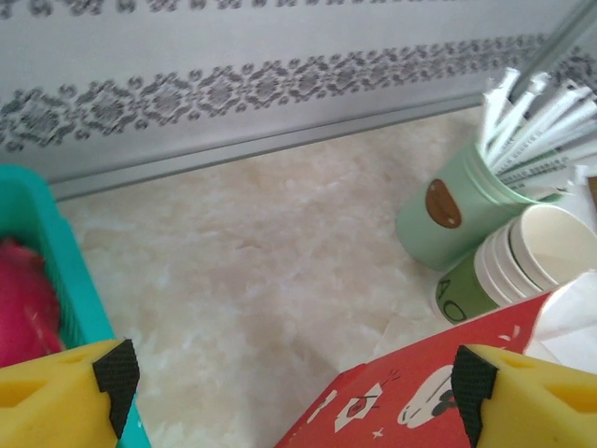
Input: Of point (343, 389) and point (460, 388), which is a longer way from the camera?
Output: Point (343, 389)
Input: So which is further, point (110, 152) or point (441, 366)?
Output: Point (110, 152)
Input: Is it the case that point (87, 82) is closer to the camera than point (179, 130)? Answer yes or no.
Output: Yes
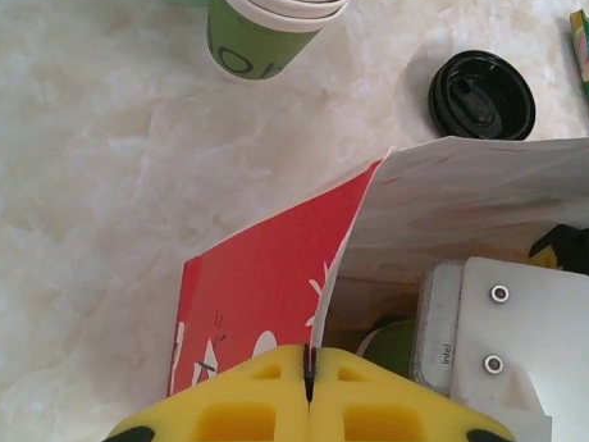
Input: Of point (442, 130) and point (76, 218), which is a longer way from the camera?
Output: Point (442, 130)
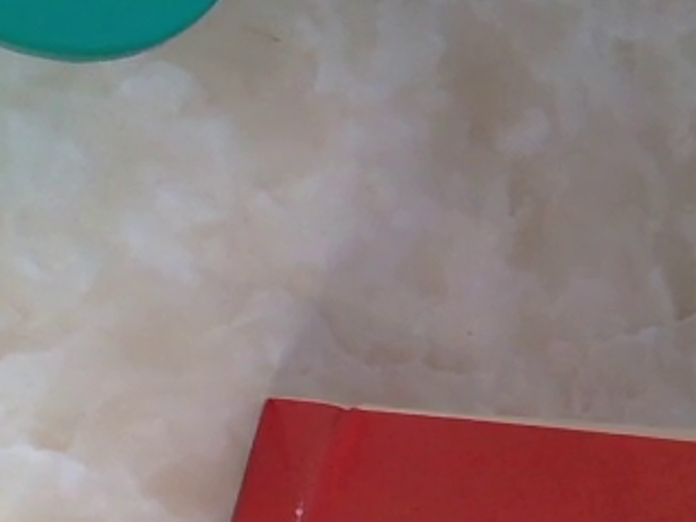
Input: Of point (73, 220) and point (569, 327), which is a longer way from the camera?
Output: Point (569, 327)
